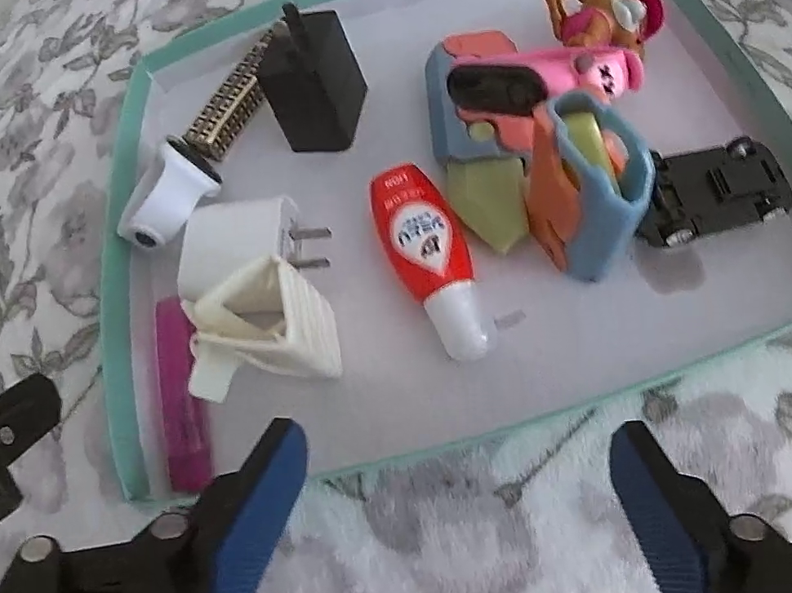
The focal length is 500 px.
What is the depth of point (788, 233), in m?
0.184
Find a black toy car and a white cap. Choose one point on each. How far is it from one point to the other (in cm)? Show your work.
Black toy car: at (705, 192), depth ≈ 16.8 cm
White cap: at (464, 333), depth ≈ 16.5 cm
Gap across the image ≈ 10.3 cm
Depth gap = 16.8 - 16.5 = 0.3 cm
Straight-line distance = sqrt(gap across the image^2 + depth gap^2) = sqrt(10.3^2 + 0.3^2) = 10.3 cm
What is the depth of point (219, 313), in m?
0.144
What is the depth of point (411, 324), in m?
0.185
